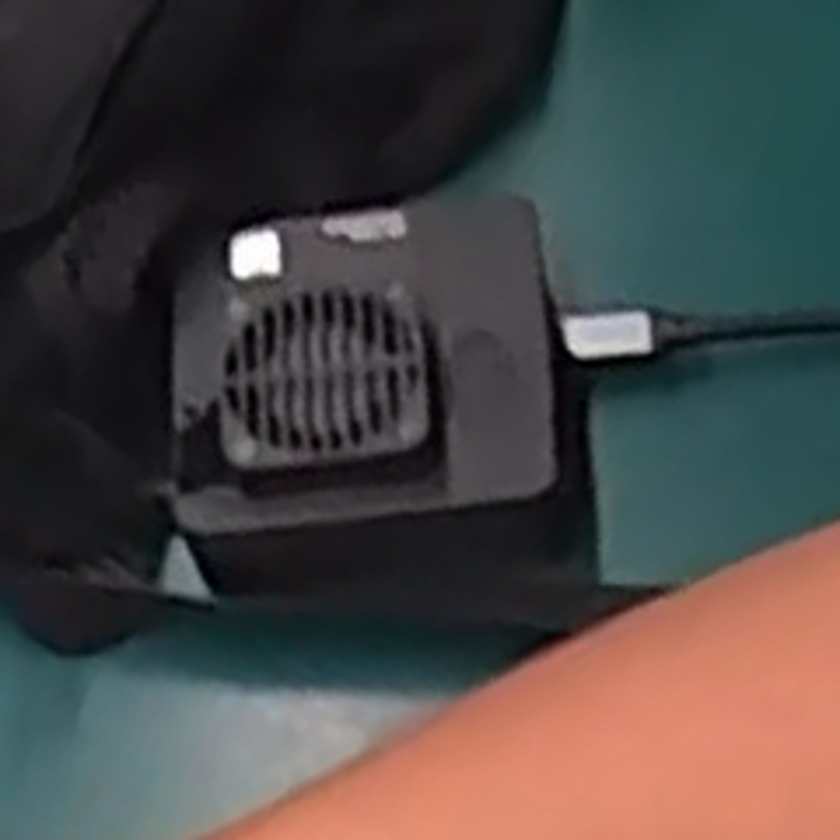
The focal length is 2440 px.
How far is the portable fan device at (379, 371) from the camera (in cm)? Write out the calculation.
Opposite edges: (170, 395), (577, 395)
Real span ≈ 8.3 cm
Span in pixels = 577 − 170 = 407 px
Distance from the camera = focal length × real span / span in pixels = 2440 × 8.3 / 407 = 49.8 cm
